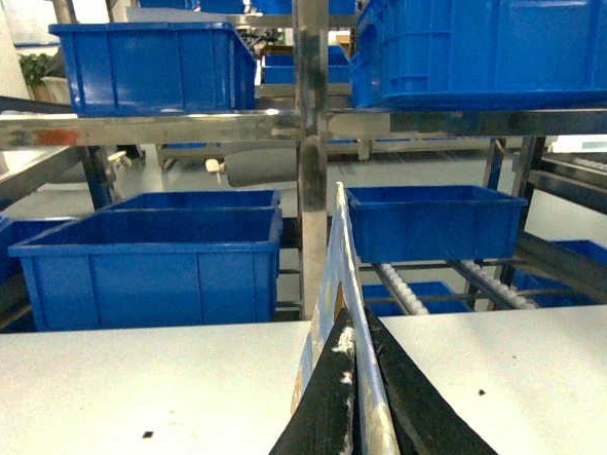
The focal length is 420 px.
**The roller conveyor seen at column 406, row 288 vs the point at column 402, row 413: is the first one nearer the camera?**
no

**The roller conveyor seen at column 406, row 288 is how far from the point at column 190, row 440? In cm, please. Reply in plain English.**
The vector from the point at column 190, row 440 to the roller conveyor seen at column 406, row 288 has a length of 59.5 cm.

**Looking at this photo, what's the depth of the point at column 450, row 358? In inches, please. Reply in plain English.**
The point at column 450, row 358 sits 24.0 in from the camera.

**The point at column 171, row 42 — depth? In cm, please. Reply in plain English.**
The point at column 171, row 42 sits 79.7 cm from the camera.

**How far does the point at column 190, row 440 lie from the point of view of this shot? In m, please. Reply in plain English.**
The point at column 190, row 440 lies at roughly 0.503 m from the camera.

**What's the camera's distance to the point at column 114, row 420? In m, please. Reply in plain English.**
The point at column 114, row 420 appears at a camera distance of 0.533 m.

